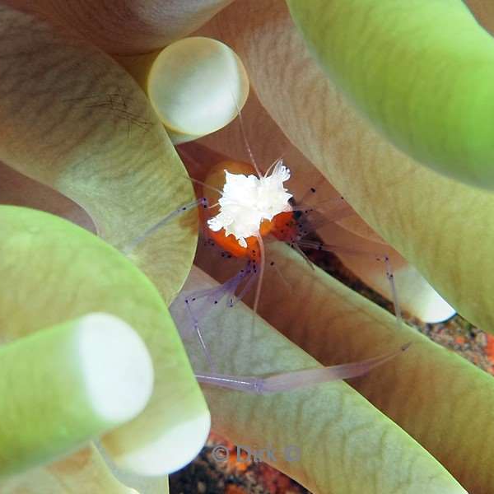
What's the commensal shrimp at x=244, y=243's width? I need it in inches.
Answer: Approximately 0.6 in
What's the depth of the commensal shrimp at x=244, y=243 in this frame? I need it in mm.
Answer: Approximately 77 mm
